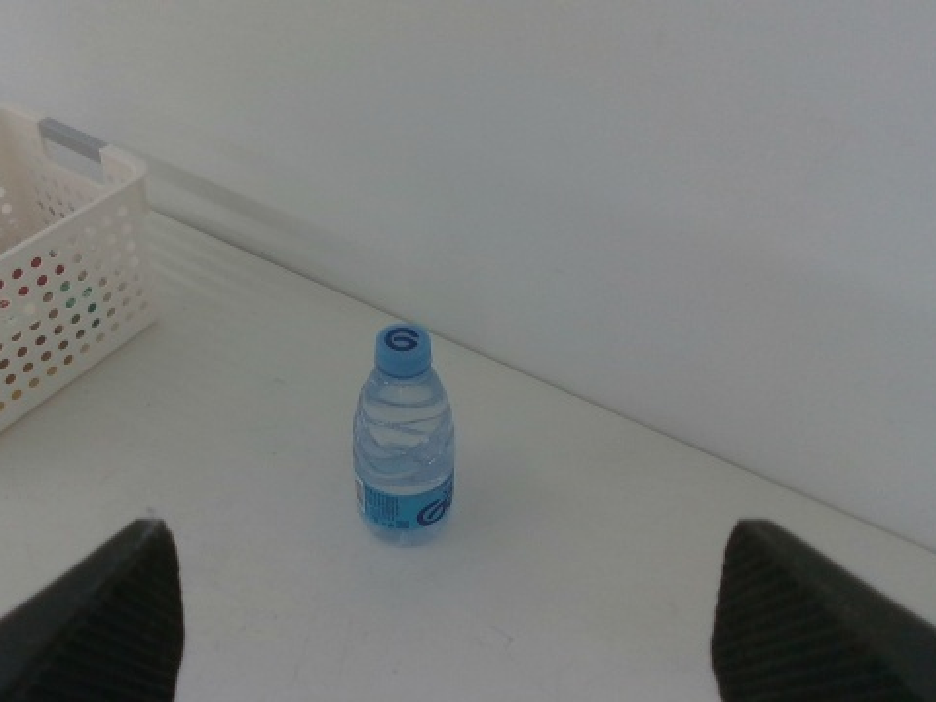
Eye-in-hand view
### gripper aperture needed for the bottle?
roughly 6.0 cm

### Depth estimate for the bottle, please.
roughly 50.4 cm

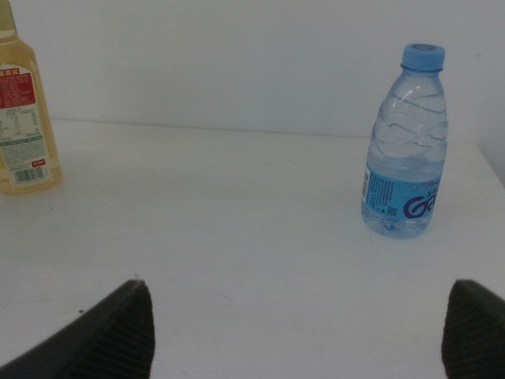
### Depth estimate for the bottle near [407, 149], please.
roughly 38.6 cm

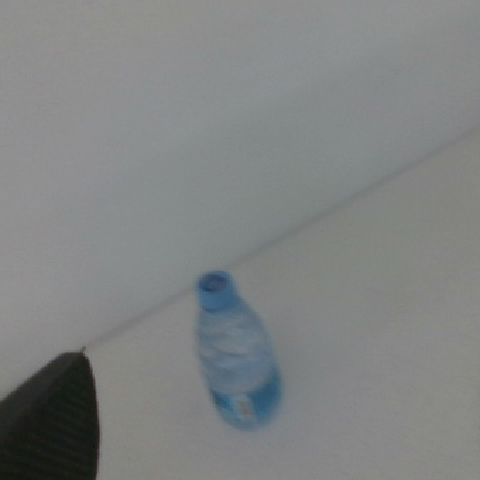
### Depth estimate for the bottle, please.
roughly 52.3 cm

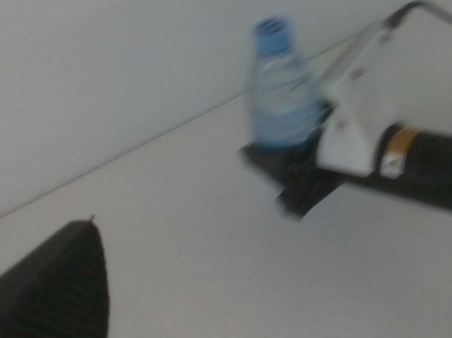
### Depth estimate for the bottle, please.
roughly 51.6 cm

